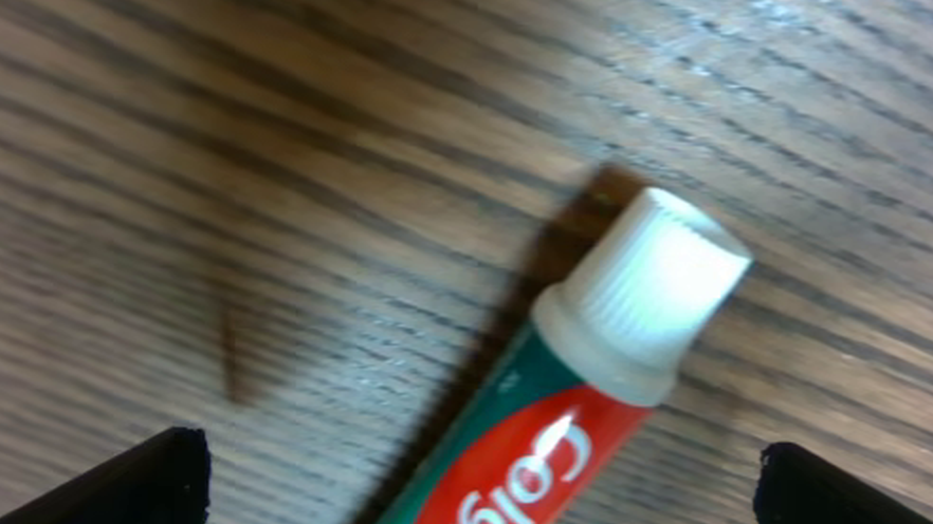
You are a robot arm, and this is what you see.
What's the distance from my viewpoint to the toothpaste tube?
0.079 m
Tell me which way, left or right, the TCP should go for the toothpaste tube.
right
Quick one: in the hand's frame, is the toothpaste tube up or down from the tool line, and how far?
up by 0.022 m
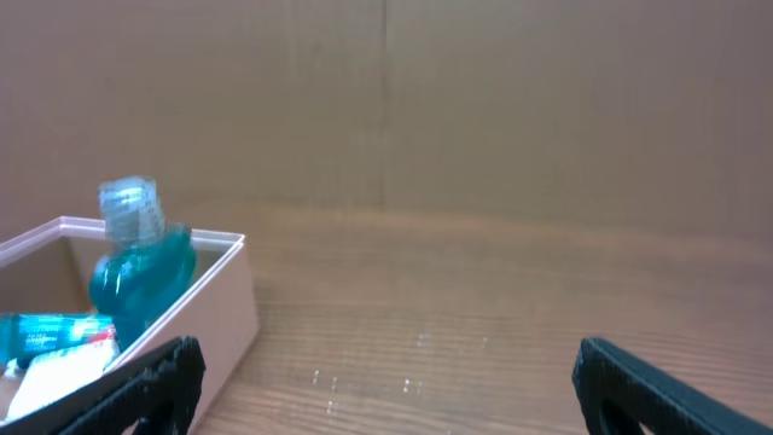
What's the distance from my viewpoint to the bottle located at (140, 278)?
0.237 m
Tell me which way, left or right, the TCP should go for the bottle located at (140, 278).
left
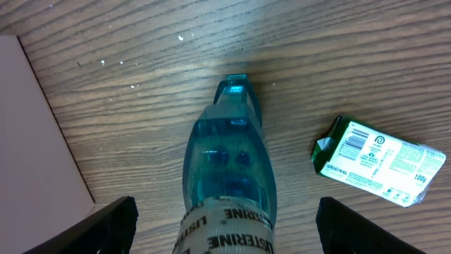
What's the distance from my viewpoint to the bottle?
0.065 m
